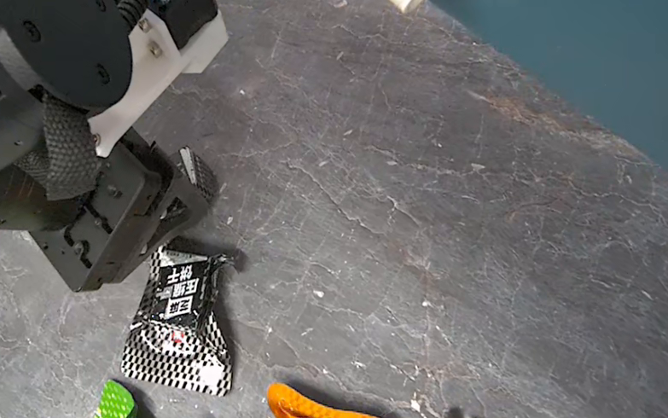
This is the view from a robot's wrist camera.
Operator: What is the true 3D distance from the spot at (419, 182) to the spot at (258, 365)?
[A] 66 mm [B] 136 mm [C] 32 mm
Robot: B
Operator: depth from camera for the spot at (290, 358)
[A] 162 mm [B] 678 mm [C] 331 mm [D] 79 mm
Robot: C
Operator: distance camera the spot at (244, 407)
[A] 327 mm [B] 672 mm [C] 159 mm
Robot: A
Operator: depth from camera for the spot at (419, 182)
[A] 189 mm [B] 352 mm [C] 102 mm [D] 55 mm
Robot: B
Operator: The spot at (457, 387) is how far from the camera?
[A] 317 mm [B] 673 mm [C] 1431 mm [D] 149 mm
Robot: A
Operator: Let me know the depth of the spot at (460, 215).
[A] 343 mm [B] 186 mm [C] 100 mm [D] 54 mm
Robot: A
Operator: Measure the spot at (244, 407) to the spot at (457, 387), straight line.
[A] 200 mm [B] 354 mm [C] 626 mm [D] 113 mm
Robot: D
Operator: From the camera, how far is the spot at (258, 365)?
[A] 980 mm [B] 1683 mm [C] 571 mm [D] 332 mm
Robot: D
